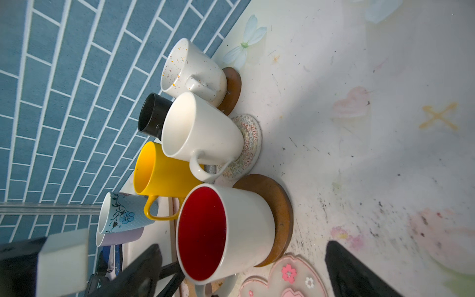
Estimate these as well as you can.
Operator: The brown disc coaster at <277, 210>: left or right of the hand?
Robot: Right
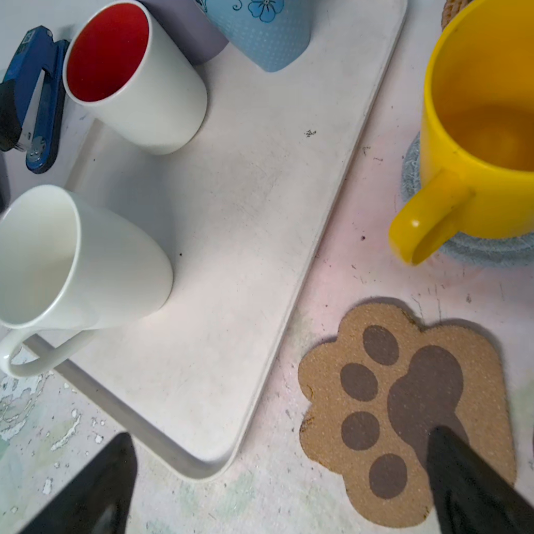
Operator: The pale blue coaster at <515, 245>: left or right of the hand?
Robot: Right
